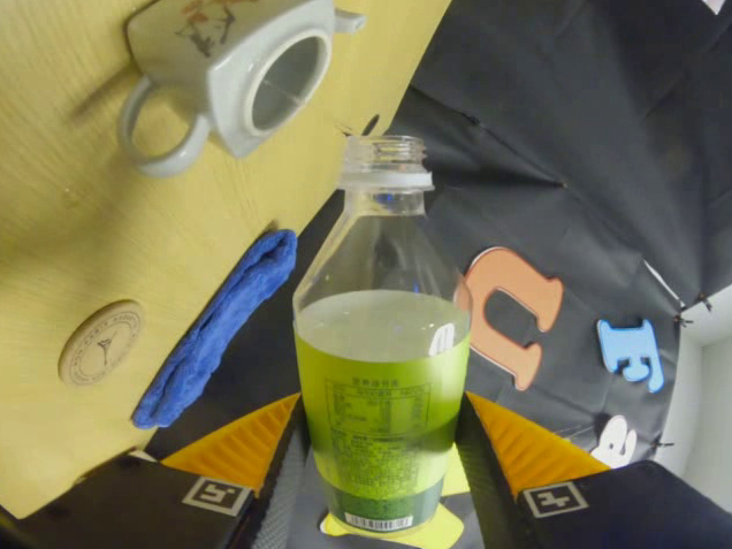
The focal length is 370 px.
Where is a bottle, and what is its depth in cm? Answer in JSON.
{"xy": [380, 304], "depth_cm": 10.8}
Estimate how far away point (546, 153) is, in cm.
99.6
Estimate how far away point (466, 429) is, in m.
0.121
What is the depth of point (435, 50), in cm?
82.8
